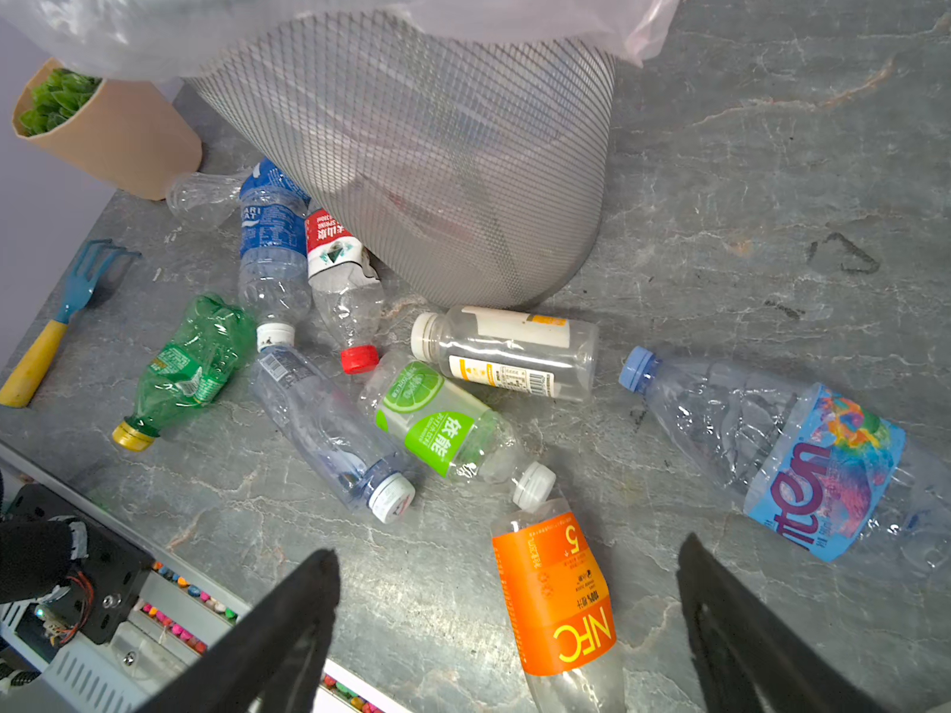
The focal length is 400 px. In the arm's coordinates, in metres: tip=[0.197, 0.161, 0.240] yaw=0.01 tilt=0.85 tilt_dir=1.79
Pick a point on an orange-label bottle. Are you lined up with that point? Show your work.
Orange-label bottle: at (556, 590)
Where the gripper would land, going straight down: (569, 528)
Offset right in the picture ≈ -0.009 m
Offset up in the picture ≈ -0.033 m
Picture right, in the arm's axes = (cos(yaw), sin(yaw)) = (cos(0.01), sin(0.01)) = (1.000, 0.010)
Picture up, in the arm's axes = (-sin(yaw), cos(yaw)) = (-0.010, 1.000)
Move = offset right · picture right + offset up · picture up = -0.009 · (1.000, 0.010) + (-0.033) · (-0.010, 1.000) = (-0.009, -0.033) m
Goal = tip + move = (0.197, 0.161) + (-0.009, -0.033) = (0.188, 0.128) m
Distance to move = √((-0.009)² + (-0.033)²) = 0.034 m
Lined up (within 0.02 m)? 0.034 ≥ 0.02, so no
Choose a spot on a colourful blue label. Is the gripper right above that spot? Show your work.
Colourful blue label: at (825, 479)
Where the gripper would land, going straight down: (569, 528)
Offset right in the picture ≈ 0.153 m
Offset up in the picture ≈ 0.025 m
Picture right, in the arm's axes = (cos(yaw), sin(yaw)) = (cos(0.01), sin(0.01)) = (1.000, 0.010)
Picture up, in the arm's axes = (-sin(yaw), cos(yaw)) = (-0.010, 1.000)
Move = offset right · picture right + offset up · picture up = 0.153 · (1.000, 0.010) + 0.025 · (-0.010, 1.000) = (0.153, 0.027) m
Goal = tip + move = (0.197, 0.161) + (0.153, 0.027) = (0.350, 0.188) m
Distance to move = √(0.153² + 0.027²) = 0.155 m
Lined up (within 0.02 m)? 0.155 ≥ 0.02, so no
